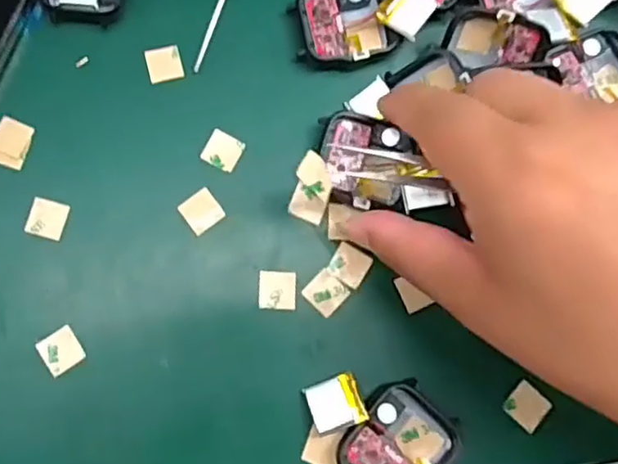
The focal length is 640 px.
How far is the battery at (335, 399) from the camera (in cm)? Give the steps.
Opposite edges: (309, 412), (360, 394)
Physical span ≈ 2.1 cm
Span in the image = √((360 − 309)² + (412 − 394)²) = 54 px
Depth = focal length × physical span / span in the image = 640 × 2.1 / 54 = 24.9 cm
